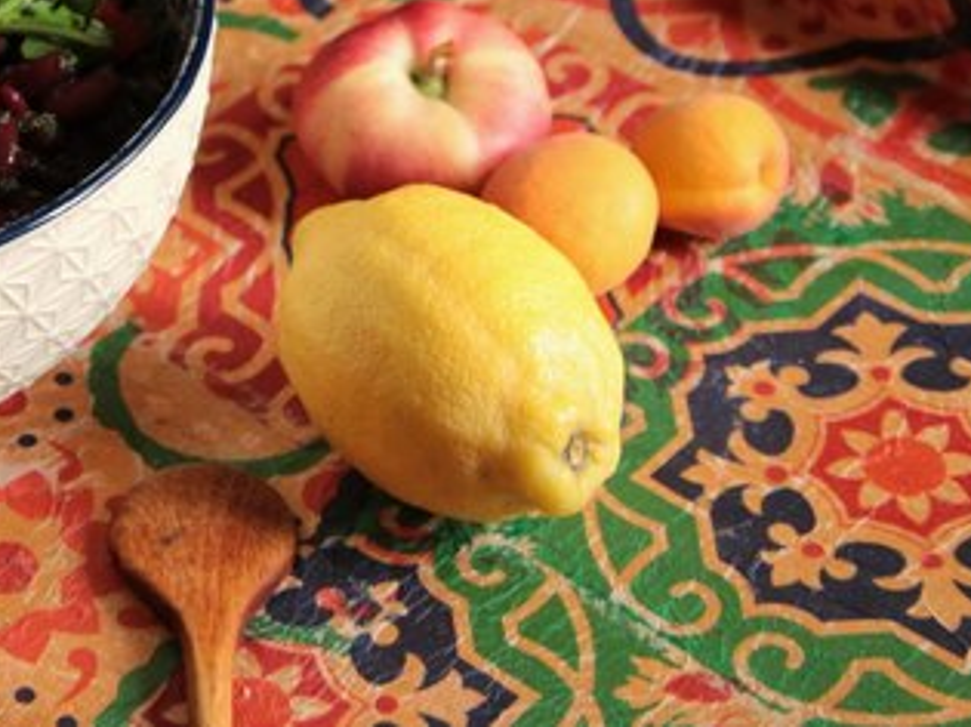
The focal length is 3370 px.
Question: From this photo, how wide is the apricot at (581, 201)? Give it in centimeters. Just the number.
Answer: 4.1

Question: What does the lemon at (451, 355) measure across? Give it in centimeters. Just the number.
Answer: 6.8

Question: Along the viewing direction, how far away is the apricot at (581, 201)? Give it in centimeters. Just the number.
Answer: 83.9

